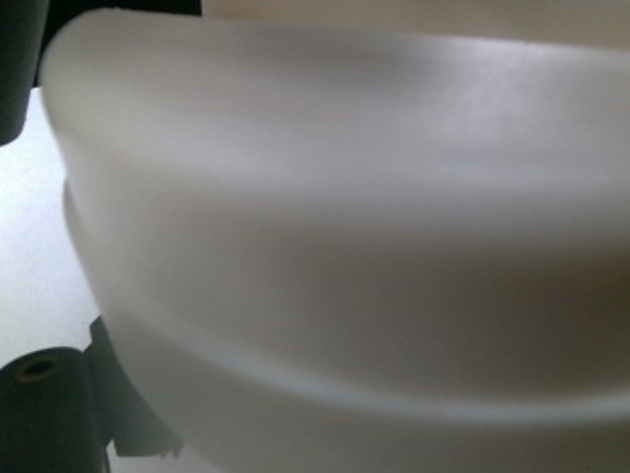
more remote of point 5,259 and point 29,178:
Point 29,178
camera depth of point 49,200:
24.5 centimetres
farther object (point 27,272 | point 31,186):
Point 31,186
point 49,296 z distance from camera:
18.6 centimetres
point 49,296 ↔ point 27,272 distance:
2.3 centimetres
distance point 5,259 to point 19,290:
2.7 centimetres
